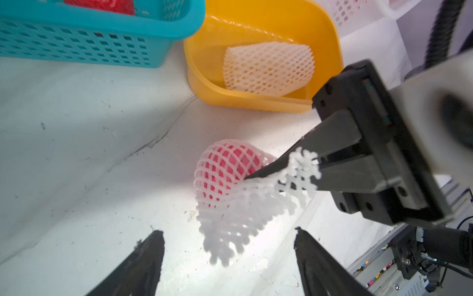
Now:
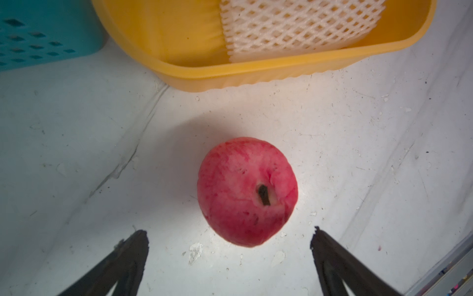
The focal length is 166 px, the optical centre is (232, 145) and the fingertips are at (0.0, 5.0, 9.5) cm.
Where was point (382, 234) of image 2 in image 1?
[321, 228]
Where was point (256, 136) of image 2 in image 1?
[246, 141]
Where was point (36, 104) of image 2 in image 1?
[110, 88]
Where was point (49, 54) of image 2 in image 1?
[135, 62]
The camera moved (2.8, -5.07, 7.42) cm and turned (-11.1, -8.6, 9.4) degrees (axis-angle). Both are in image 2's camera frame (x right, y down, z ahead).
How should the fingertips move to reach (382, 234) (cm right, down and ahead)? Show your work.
Match in image 1: (321, 228)
Lens distortion: small
Without the rotation = (321, 228) rotated by (11.1, 8.6, -9.4) degrees = (359, 179)
Shift in y = 179 - 234 = -55 px
Pixels from centre = 179 - 145 = 34 px
Depth = (focal length * move down - pixels from centre * move ahead) / shift = (166 * (-5.07) - 34 * 7.42) / (-55) = (-841.62 - 252.28) / (-55) = -1093.9 / (-55) = 19.9 cm
Right of the camera: about 18.1 cm
Down from the camera: about 9.9 cm
From the fingertips = (right, down, depth) - fingertips = (18.1, 9.9, 19.9) - (0.0, 5.0, 9.5) = (18.1, 4.9, 10.4) cm
Between the fingers? no
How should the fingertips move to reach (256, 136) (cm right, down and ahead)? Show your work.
Match in image 1: (246, 141)
Lens distortion: small
Without the rotation = (246, 141) rotated by (11.1, 8.6, -9.4) degrees = (269, 103)
Shift in y = 103 - 136 = -33 px
Pixels from centre = 103 - 145 = -42 px
Depth = (focal length * move down - pixels from centre * move ahead) / shift = (166 * (-5.07) - (-42) * 7.42) / (-33) = (-841.62 - (-311.64)) / (-33) = -529.98 / (-33) = 16.1 cm
Right of the camera = (x - centre x) * depth / focal length = (256 - 232) * 16.1 / 166 = 2.3 cm
Down from the camera = (y - centre y) * depth / focal length = (136 - 145) * 16.1 / 166 = -0.9 cm
From the fingertips = (right, down, depth) - fingertips = (2.3, -0.9, 16.1) - (0.0, 5.0, 9.5) = (2.3, -5.9, 6.6) cm
Between the fingers? no
